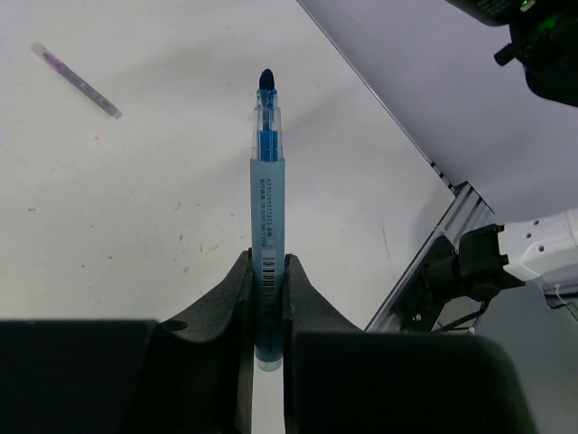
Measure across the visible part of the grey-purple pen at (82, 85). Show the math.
True size ≈ 12.6 cm
Endpoints: (33, 44), (119, 116)
Size in the image = √((119 - 33)² + (116 - 44)²) = 112 px
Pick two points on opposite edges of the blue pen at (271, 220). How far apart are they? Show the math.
True size ≈ 1.1 cm
Endpoints: (251, 220), (284, 220)
Size in the image = 284 - 251 = 33 px
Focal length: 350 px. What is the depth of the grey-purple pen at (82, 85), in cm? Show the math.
Depth = focal length × true size / size in the image = 350 × 12.6 / 112 = 39.4 cm
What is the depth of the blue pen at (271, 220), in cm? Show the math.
Depth = focal length × true size / size in the image = 350 × 1.1 / 33 = 11.7 cm
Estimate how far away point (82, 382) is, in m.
0.03
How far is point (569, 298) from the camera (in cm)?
71.2
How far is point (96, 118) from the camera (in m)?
0.42
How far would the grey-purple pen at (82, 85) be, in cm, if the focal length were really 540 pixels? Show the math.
Depth = focal length × true size / size in the image = 540 × 12.6 / 112 = 60.8 cm
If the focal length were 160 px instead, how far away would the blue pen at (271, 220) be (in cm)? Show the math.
Depth = focal length × true size / size in the image = 160 × 1.1 / 33 = 5.3 cm
